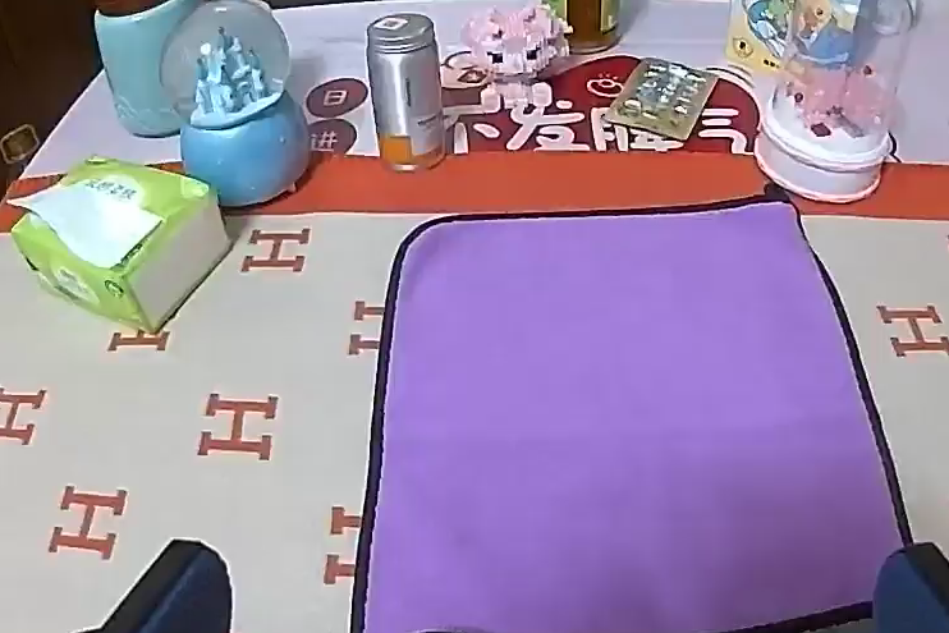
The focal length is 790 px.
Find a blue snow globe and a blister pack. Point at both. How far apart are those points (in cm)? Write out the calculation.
Blue snow globe: pixel (243, 114), depth: about 52.1 cm
Blister pack: pixel (660, 95), depth: about 65.4 cm
Offset across the image: about 31.9 cm
Depth offset = 65.4 - 52.1 = 13.3 cm
Distance = sqrt(offset across the image^2 + depth offset^2) = sqrt(31.9^2 + 13.3^2) = 34.6 cm
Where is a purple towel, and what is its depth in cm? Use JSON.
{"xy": [626, 422], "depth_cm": 43.8}
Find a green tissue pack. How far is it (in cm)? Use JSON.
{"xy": [118, 238], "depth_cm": 45.3}
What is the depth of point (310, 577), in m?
0.38
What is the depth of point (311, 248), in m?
0.54
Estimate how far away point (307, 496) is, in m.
0.41
